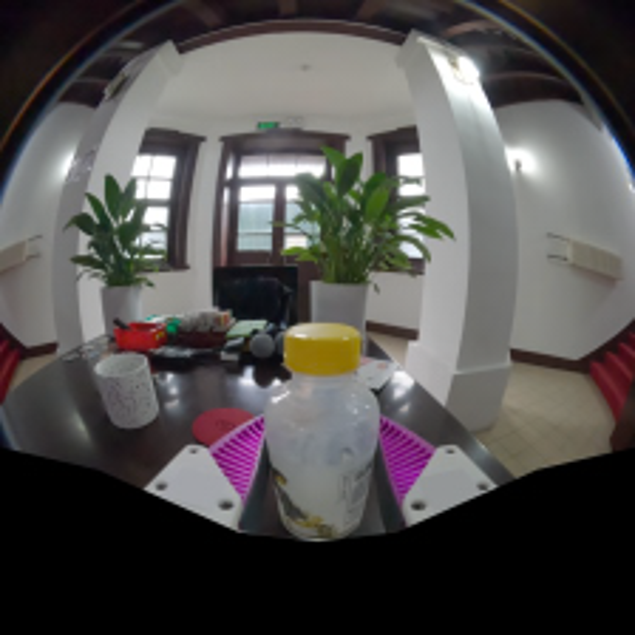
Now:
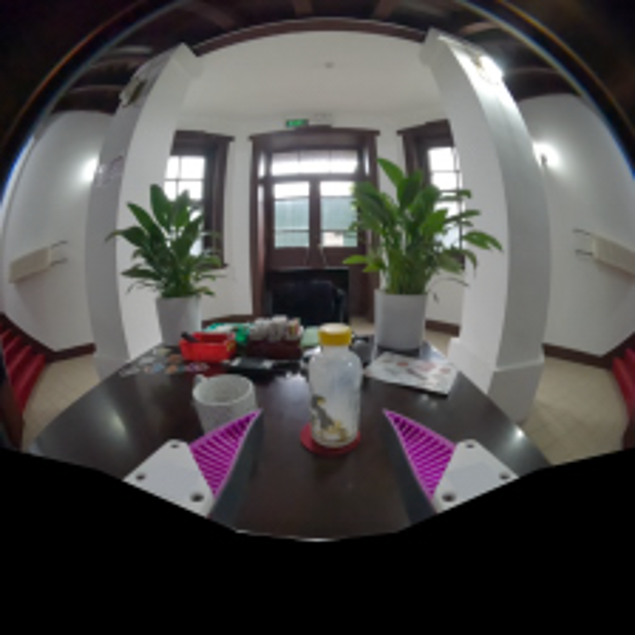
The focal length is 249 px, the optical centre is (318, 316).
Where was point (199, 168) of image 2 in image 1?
[170, 168]
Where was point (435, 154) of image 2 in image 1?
[404, 160]
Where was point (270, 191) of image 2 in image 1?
[236, 193]
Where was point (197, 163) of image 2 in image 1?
[168, 162]
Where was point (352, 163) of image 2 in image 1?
[320, 167]
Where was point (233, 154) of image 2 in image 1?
[203, 154]
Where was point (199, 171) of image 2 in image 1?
[169, 171]
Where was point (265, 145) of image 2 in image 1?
[234, 147]
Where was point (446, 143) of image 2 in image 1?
[416, 149]
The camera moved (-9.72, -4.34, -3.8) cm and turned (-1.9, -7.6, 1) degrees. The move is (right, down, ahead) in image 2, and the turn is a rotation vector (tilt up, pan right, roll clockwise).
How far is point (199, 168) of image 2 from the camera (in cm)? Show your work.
In image 1: (170, 168)
Lens distortion: too large to triangulate
Depth: about 293.6 cm
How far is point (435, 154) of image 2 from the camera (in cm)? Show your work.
In image 1: (404, 160)
Lens distortion: too large to triangulate
Depth: about 268.1 cm
